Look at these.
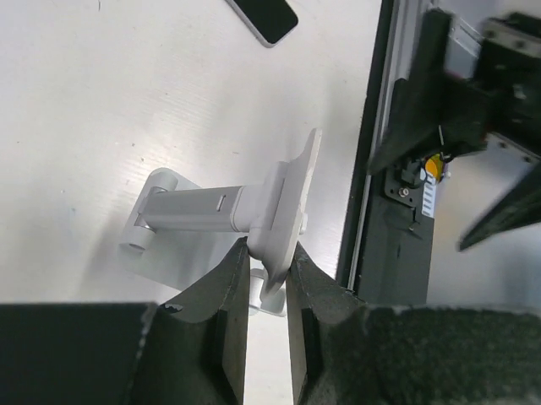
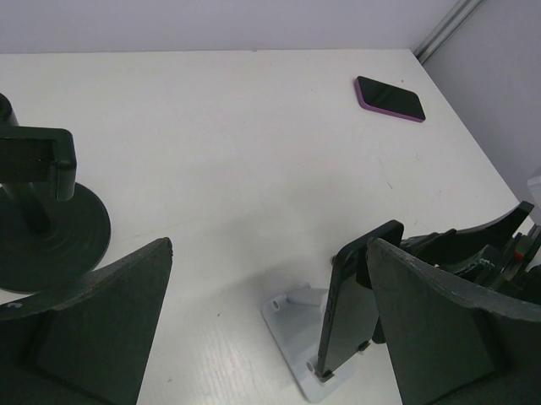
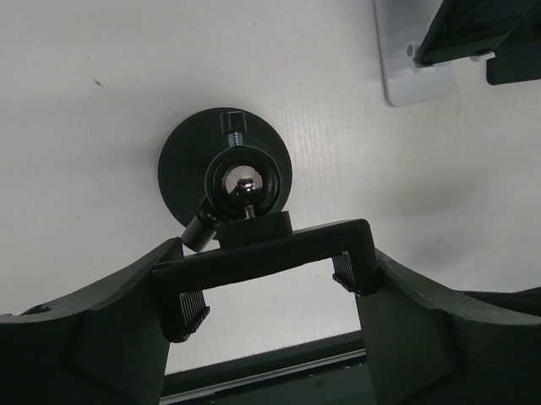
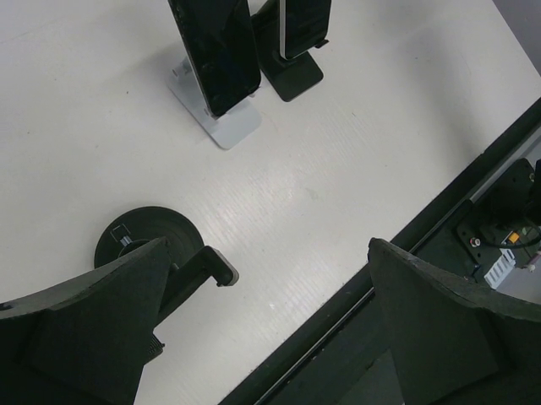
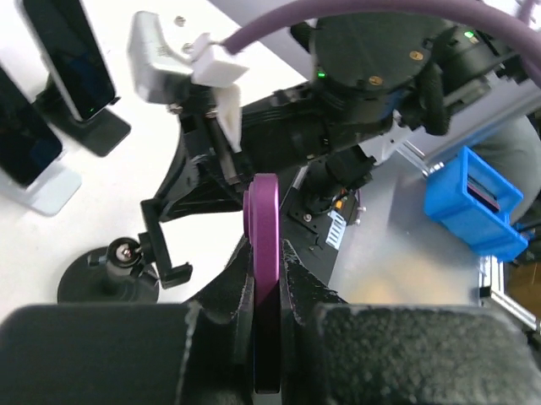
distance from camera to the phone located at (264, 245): 4 in
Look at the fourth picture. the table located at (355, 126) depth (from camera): 18 in
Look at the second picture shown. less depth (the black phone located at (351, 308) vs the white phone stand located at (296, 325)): the black phone
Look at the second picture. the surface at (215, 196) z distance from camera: 15 in
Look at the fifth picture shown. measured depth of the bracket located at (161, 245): 11 in
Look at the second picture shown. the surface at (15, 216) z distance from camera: 12 in
